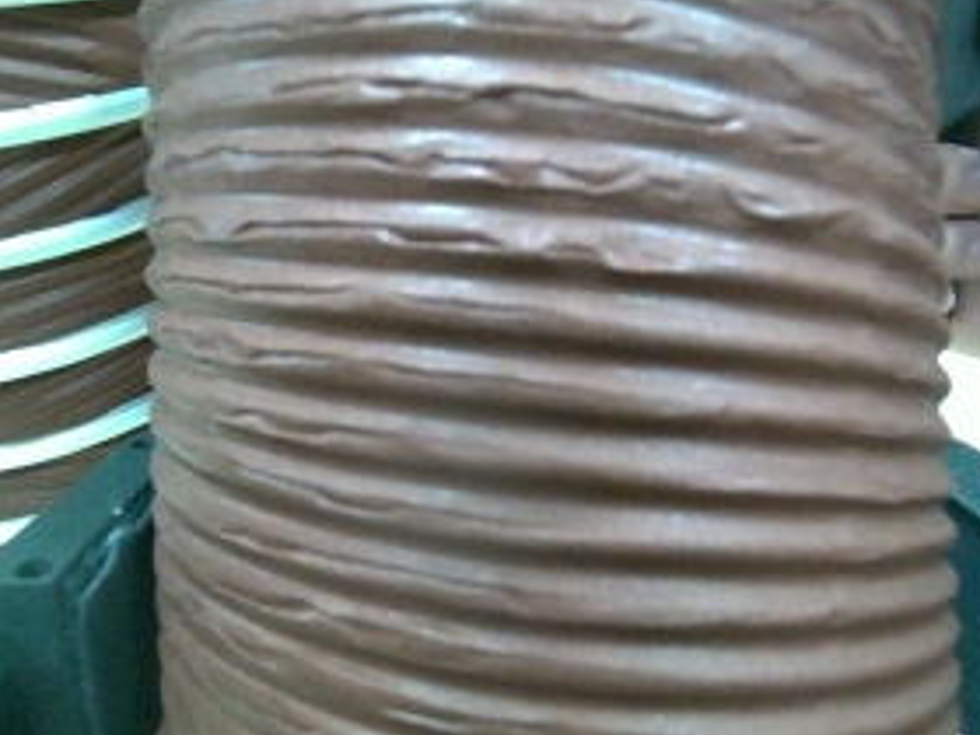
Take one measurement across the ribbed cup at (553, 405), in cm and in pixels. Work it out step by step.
Physical span ≈ 6.6 cm
Edges: (159, 405), (936, 405)
Span in the image = 936 − 159 = 777 px
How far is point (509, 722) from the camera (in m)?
0.05
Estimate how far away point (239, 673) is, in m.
0.06
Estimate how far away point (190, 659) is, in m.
0.06
